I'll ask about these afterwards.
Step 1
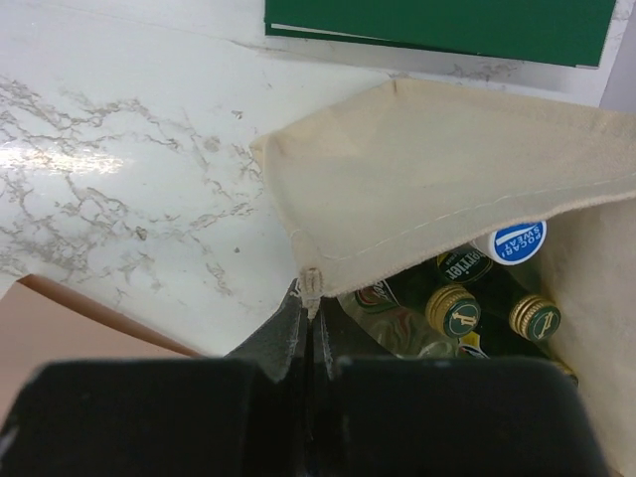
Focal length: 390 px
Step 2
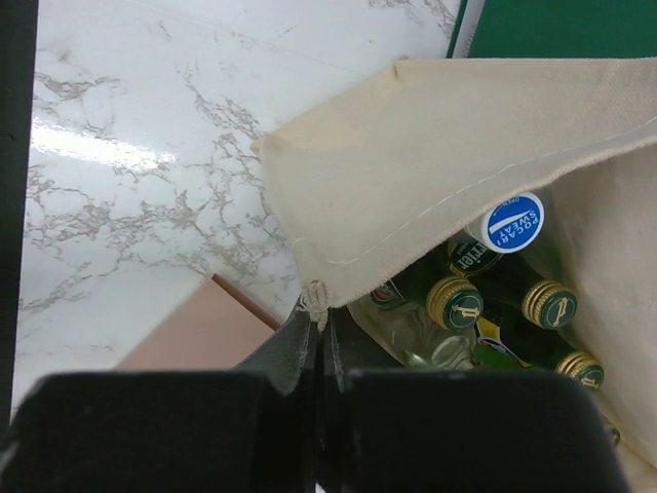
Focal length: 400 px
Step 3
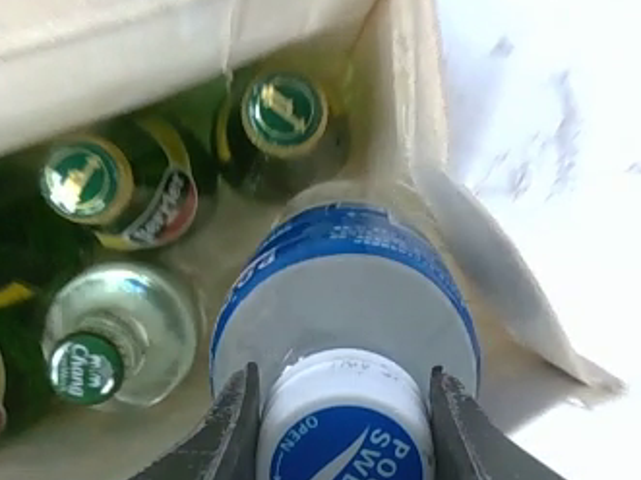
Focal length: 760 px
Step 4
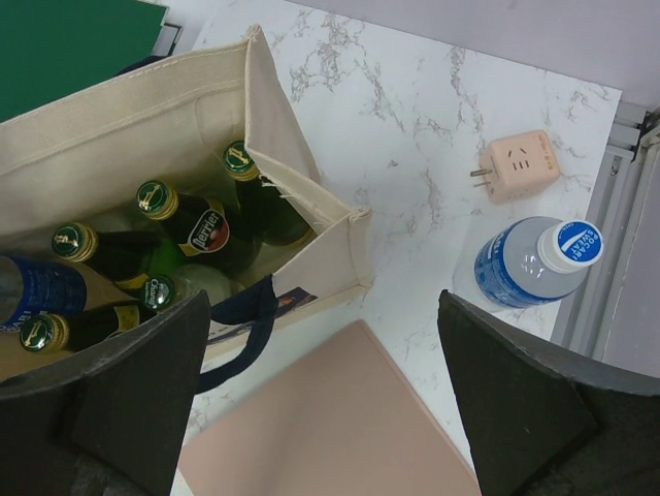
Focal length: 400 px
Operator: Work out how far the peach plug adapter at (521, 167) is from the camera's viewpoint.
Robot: The depth is 40.4 centimeters.
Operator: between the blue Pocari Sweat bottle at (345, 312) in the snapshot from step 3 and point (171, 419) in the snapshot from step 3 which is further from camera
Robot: Point (171, 419) in the snapshot from step 3.
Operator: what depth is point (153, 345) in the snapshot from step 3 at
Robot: Somewhere near 30.8 centimeters.
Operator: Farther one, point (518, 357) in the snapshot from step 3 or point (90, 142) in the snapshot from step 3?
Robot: Point (90, 142) in the snapshot from step 3 is more distant.
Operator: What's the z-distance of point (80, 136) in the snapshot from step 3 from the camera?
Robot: The depth is 25.5 centimeters.
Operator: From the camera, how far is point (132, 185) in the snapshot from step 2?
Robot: Looks like 32.2 centimeters.
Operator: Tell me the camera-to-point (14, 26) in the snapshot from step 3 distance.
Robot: Point (14, 26) in the snapshot from step 3 sits about 19.8 centimeters away.
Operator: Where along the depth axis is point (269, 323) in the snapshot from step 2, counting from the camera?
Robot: Maybe 37.9 centimeters.
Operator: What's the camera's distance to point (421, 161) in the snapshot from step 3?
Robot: It's about 19.8 centimeters away.
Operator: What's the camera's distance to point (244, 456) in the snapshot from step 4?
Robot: Around 41.6 centimeters.
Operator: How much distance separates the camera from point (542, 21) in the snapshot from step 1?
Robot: Roughly 32.7 centimeters from the viewpoint.
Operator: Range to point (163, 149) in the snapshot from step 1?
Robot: About 31.1 centimeters from the camera.
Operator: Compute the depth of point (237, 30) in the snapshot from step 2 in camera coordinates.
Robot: Roughly 30.5 centimeters.
